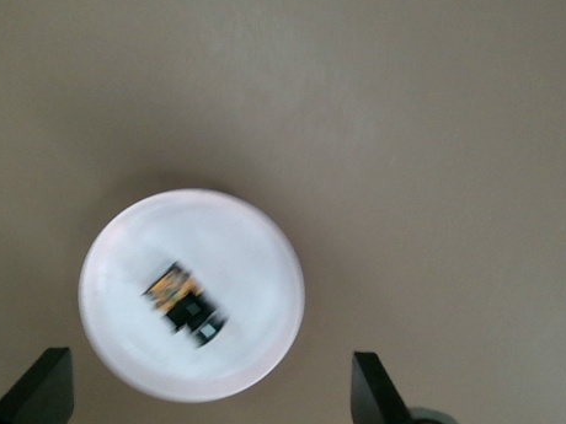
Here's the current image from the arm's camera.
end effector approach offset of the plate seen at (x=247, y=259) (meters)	0.241
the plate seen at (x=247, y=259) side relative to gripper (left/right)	right
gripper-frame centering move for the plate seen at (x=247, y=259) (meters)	right 0.013; down 0.028
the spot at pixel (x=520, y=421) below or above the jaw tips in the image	below
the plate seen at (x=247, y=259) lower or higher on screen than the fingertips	higher
